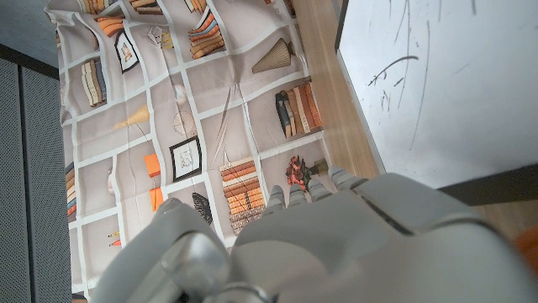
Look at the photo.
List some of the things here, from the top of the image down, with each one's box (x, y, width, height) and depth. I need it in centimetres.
- whiteboard: [340, 0, 198, 188]; 10.9 cm
- bookshelf print fabric curtain: [45, 0, 285, 295]; 58.2 cm

